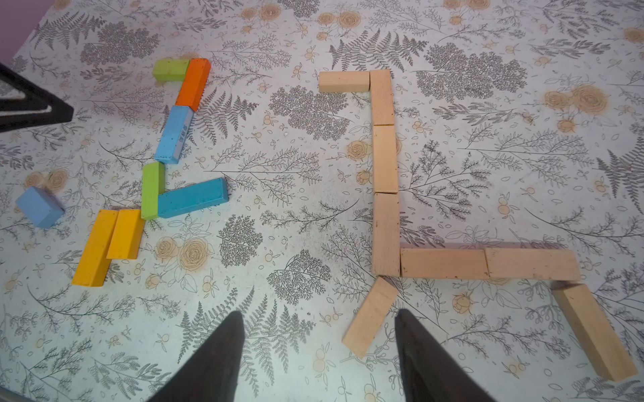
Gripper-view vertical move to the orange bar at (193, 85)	up
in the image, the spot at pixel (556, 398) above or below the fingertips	below
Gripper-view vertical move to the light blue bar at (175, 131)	up
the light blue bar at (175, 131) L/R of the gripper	left
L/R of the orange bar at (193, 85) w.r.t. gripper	left
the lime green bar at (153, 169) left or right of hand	left
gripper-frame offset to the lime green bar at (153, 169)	left: 23.6 cm; down: 2.2 cm; forward: 23.7 cm
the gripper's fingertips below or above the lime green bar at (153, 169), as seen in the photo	below
